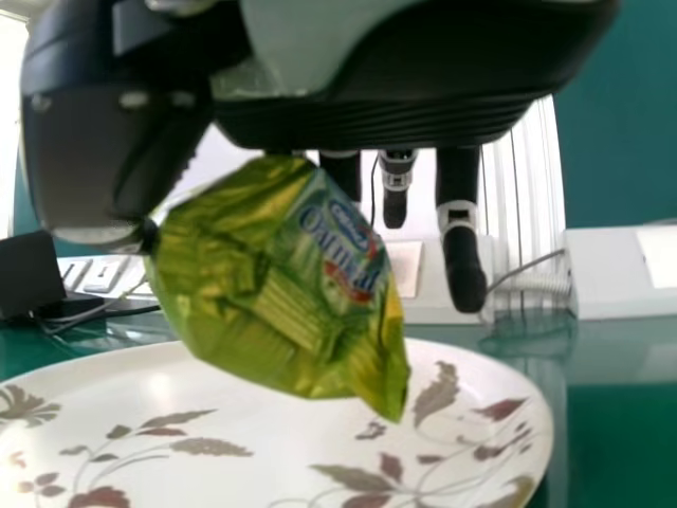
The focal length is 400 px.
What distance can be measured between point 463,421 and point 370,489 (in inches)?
2.53

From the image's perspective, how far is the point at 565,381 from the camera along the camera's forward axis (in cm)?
21.4

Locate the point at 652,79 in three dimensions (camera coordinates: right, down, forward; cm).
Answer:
(37.9, -22.8, 40.6)

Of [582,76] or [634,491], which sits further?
[582,76]

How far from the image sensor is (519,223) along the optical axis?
48.6cm

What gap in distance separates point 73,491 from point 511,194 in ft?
1.68

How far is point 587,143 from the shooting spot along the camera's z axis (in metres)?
0.45

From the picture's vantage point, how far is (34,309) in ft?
1.44

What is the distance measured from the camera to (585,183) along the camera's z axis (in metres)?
0.45

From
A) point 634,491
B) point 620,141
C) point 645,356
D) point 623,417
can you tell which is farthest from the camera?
point 620,141

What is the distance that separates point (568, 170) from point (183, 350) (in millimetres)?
474

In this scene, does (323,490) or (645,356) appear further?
(645,356)

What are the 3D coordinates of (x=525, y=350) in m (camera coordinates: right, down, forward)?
(0.128, 0.076, 0.292)

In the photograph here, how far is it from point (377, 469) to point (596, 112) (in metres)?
0.50

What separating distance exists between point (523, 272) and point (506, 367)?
0.917 ft

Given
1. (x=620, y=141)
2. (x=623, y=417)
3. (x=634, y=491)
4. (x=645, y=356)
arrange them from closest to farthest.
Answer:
(x=634, y=491), (x=623, y=417), (x=645, y=356), (x=620, y=141)

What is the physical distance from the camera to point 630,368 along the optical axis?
0.21 metres

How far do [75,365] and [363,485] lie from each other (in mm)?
225

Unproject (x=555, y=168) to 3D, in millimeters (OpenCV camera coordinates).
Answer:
(248, -109, 468)

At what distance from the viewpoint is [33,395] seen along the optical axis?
0.18 metres

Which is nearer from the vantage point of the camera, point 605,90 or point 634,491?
point 634,491

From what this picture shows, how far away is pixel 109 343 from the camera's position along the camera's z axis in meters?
0.38

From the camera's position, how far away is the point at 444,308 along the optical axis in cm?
41.8
